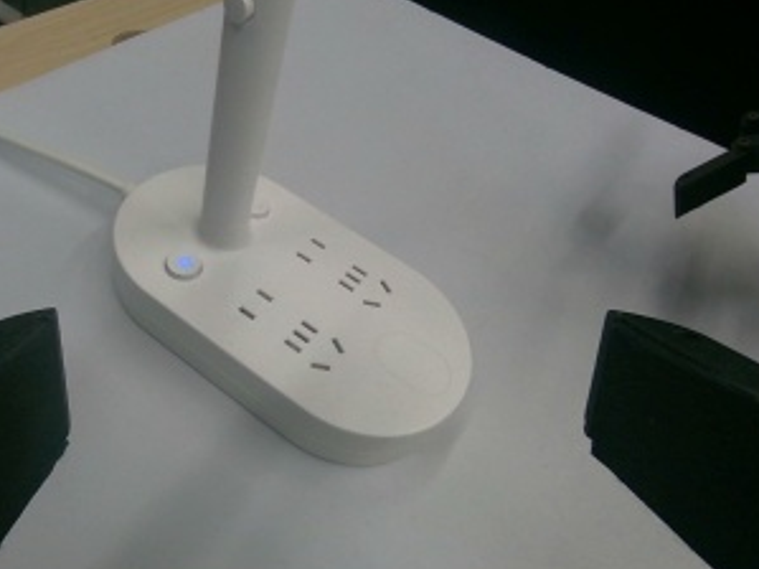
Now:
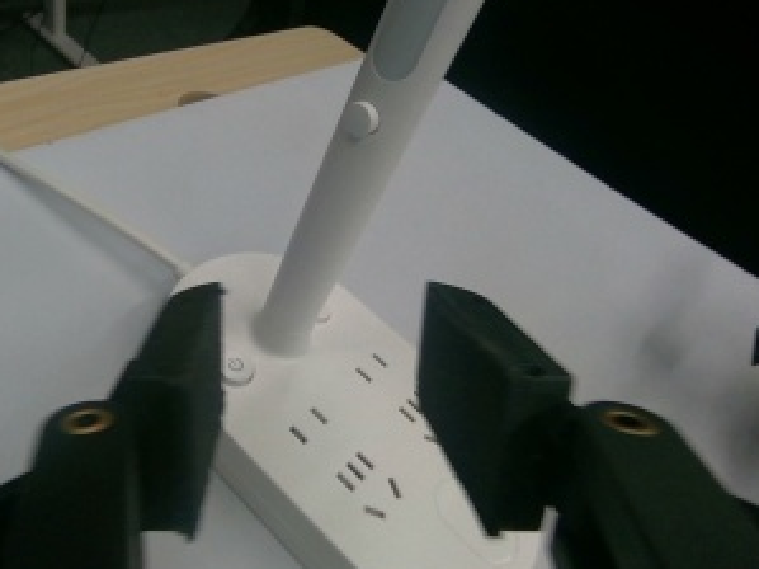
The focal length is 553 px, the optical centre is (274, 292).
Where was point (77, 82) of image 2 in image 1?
[8, 38]
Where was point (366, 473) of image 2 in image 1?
[311, 337]
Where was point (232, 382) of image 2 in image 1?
[182, 277]
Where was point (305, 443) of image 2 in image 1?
[254, 319]
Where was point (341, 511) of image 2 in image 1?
[289, 369]
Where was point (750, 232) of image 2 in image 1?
[690, 94]
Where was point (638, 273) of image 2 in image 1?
[573, 143]
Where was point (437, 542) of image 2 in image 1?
[378, 383]
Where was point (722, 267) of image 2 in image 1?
[656, 128]
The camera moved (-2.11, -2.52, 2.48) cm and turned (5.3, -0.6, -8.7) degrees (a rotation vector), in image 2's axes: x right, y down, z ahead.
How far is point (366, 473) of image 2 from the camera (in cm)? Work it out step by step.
In image 1: (311, 337)
Lens distortion: small
Without the rotation = (311, 337) rotated by (-5.3, 0.6, 8.7) degrees = (306, 395)
Disparity in y = 395 - 473 = -78 px
Pixels from centre = 395 - 292 = 103 px
Depth = (focal length * move down - pixels from centre * move ahead) / disparity = (553 * (-2.52) - 103 * 2.48) / (-78) = (-1393.56 - 255.44) / (-78) = -1649 / (-78) = 21.1 cm
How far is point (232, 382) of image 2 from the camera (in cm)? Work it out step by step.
In image 1: (182, 277)
Lens distortion: small
Without the rotation = (182, 277) rotated by (-5.3, 0.6, 8.7) degrees = (187, 315)
Disparity in y = 315 - 382 = -67 px
Pixels from centre = 315 - 292 = 23 px
Depth = (focal length * move down - pixels from centre * move ahead) / disparity = (553 * (-2.52) - 23 * 2.48) / (-67) = (-1393.56 - 57.04) / (-67) = -1450.6 / (-67) = 21.7 cm
